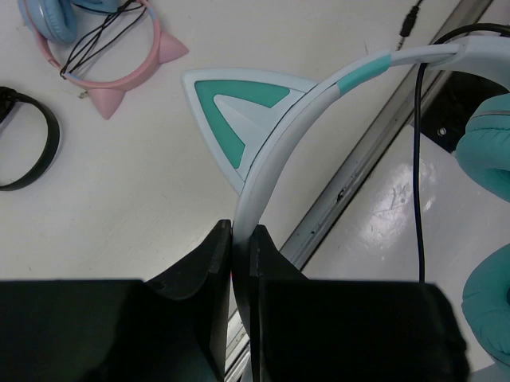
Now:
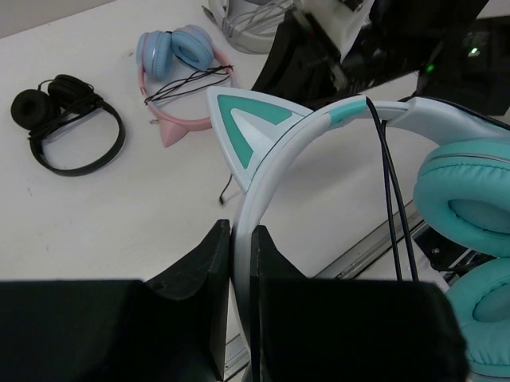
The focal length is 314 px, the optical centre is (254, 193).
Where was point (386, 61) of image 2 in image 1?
moved
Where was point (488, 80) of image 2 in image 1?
moved
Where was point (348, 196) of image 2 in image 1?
hidden
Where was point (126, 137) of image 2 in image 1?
[60, 124]
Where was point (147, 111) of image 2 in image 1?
[71, 85]
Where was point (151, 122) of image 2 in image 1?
[81, 96]
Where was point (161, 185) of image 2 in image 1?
[118, 162]
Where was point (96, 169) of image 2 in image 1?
[43, 171]
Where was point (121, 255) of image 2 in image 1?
[106, 250]
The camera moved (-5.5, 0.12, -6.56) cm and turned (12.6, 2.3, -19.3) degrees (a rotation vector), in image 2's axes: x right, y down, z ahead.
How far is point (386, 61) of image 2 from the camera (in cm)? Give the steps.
Match in image 1: it moved, so can't triangulate
Depth ≈ 26.6 cm
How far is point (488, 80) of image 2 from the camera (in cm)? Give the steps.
Match in image 1: it moved, so can't triangulate
Depth ≈ 25.6 cm
